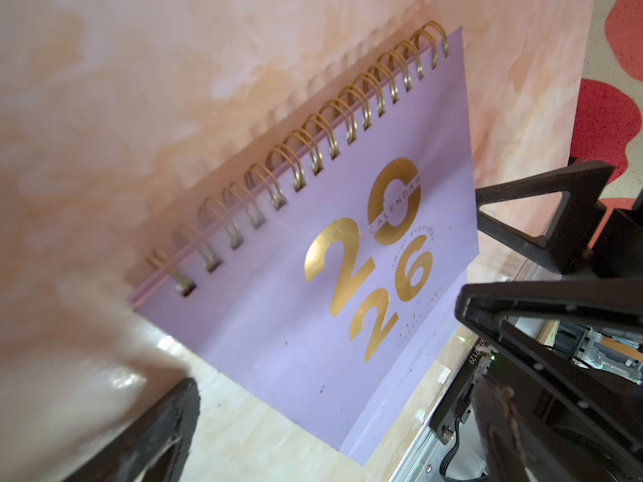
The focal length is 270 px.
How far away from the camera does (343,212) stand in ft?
0.338

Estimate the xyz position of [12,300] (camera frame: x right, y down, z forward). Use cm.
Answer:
(-7.1, 1.3, 6.5)

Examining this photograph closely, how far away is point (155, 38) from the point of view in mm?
64

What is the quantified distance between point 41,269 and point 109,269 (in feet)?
0.041

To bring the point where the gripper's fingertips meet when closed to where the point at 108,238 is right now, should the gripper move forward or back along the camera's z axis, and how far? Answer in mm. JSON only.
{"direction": "back", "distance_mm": 24}

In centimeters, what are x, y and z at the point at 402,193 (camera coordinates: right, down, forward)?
(3.6, -2.0, 11.9)

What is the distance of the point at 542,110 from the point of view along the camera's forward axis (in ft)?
0.735

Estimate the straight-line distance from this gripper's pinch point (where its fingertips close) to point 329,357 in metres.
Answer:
0.031

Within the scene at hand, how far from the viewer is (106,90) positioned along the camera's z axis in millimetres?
63

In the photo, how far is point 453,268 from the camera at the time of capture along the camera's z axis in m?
0.175

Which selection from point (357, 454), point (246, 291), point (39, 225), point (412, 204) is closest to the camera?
point (39, 225)

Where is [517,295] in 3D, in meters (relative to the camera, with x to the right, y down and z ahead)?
(0.064, 0.017, 0.086)

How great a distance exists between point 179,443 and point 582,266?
0.694 ft

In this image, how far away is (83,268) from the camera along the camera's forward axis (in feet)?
0.233

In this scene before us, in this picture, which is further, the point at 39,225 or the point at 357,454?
the point at 357,454

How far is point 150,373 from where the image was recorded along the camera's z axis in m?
0.090

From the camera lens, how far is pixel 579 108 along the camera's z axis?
344 mm

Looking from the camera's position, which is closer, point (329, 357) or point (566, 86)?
point (329, 357)

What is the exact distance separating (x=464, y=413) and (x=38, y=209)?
385 mm

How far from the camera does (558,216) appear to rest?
0.491 ft

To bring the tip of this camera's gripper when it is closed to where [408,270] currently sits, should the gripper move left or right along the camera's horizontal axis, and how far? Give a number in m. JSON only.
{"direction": "right", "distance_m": 0.043}

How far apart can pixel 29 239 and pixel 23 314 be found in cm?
1.8

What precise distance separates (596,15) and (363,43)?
14.78 inches

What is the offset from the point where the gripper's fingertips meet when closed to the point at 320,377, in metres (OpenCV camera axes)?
(-0.004, 0.011, 0.032)

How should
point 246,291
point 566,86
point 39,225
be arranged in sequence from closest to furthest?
point 39,225, point 246,291, point 566,86

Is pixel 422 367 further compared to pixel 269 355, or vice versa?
pixel 422 367

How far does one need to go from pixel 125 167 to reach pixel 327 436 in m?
0.158
